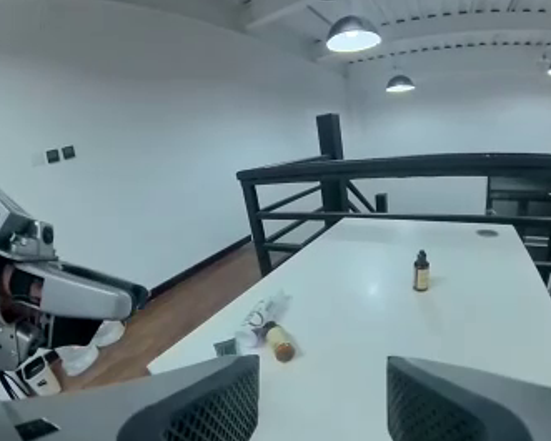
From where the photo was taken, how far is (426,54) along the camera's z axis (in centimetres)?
418.8

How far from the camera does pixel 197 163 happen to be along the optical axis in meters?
2.653

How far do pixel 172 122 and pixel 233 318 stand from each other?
95.55 inches

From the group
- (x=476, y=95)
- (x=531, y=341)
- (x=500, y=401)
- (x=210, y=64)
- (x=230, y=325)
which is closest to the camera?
(x=500, y=401)

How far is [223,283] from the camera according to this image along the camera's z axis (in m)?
2.389

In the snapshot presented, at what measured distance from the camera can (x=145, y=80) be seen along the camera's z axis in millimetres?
2129

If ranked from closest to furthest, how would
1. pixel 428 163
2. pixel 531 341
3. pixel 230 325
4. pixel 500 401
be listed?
pixel 500 401 < pixel 531 341 < pixel 230 325 < pixel 428 163

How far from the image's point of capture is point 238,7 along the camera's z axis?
108.75 inches

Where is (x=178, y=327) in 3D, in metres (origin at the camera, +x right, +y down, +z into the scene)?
(-0.768, 0.807, 1.845)

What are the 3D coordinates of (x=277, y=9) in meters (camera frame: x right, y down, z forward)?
(-0.085, -2.488, 2.514)

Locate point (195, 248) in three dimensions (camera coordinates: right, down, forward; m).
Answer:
(-0.860, 0.296, 2.695)

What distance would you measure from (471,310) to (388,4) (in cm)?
411.2

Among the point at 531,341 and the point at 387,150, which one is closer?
the point at 531,341

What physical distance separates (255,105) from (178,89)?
1.095m

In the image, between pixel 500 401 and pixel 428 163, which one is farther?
pixel 428 163

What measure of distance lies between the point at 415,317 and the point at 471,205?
5660 millimetres

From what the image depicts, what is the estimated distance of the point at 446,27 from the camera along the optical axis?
272.5 centimetres

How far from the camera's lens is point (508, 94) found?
11.150 feet

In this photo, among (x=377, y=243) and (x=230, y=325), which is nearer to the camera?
(x=230, y=325)

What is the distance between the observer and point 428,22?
2.864 meters

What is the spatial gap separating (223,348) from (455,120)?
5869mm

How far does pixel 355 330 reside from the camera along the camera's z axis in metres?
0.368

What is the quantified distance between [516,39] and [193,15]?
5.472 metres
